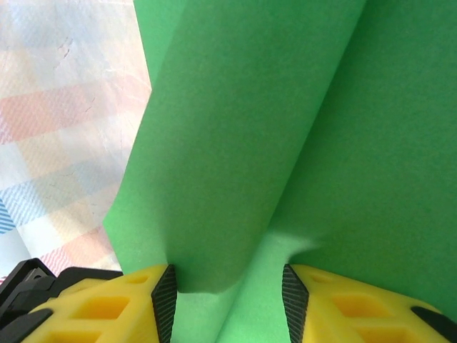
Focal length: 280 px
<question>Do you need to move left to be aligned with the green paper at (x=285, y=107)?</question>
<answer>No.</answer>
